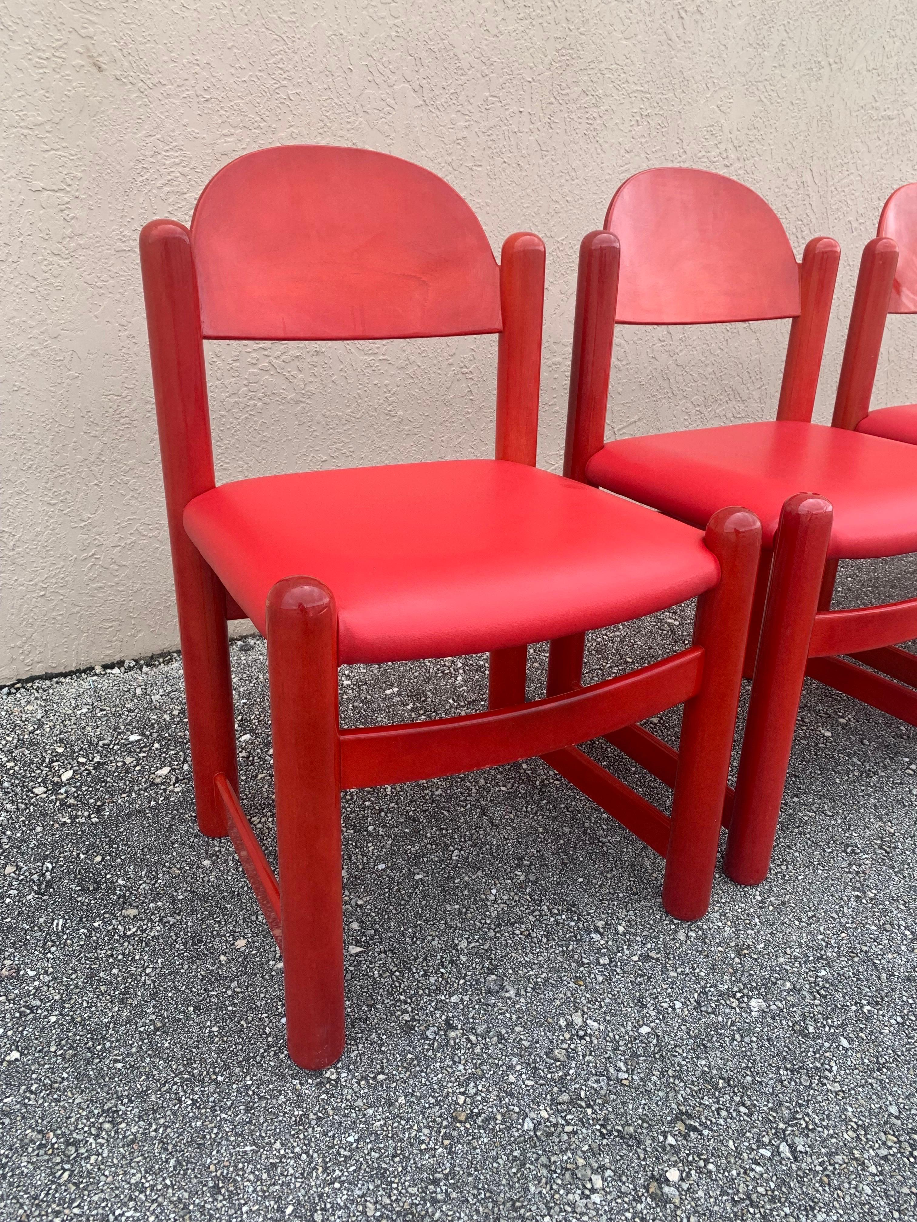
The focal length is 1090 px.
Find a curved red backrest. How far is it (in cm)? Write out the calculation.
Location: (340, 249)
Edge pixels: (191, 232), (497, 266)
Apparent size = √((497 − 191)² + (266 − 232)²) = 308 px
Real size ≈ 33.7 cm
Distance = focal length × real size ÷ apparent size = 1090 × 33.7 ÷ 308 = 119.3 cm
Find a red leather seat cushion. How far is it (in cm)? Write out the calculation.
Location: (449, 555)
Edge pixels: (188, 533), (717, 569)
Apparent size = √((717 − 188)² + (569 − 533)²) = 530 px
Real size ≈ 47.9 cm
Distance = focal length × real size ÷ apparent size = 1090 × 47.9 ÷ 530 = 98.5 cm
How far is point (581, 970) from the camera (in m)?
1.142
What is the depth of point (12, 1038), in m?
1.048
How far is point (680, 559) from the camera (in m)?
1.009
